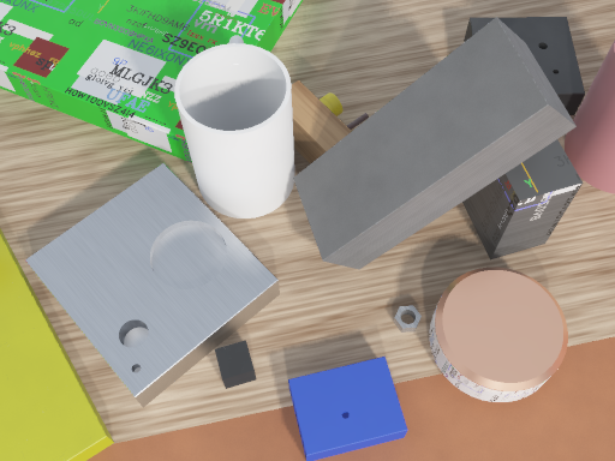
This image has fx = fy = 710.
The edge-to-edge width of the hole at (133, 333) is 1.9 centimeters.
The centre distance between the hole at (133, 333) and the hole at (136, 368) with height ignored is 2.4 centimeters.
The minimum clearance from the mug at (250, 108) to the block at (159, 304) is 0.9 centimeters.
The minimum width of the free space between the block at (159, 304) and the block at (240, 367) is 0.8 centimeters.
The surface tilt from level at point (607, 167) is 89°.
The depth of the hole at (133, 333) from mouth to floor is 1.4 centimeters.
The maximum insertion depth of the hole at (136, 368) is 0.7 centimeters.
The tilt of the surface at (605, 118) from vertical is 0°.
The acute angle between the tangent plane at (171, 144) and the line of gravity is 0°.
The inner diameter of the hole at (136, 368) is 0.6 centimeters.
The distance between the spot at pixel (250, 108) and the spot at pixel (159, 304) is 16.2 centimeters.
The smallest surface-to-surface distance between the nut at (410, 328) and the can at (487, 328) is 0.7 centimeters.
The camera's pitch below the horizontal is 62°.
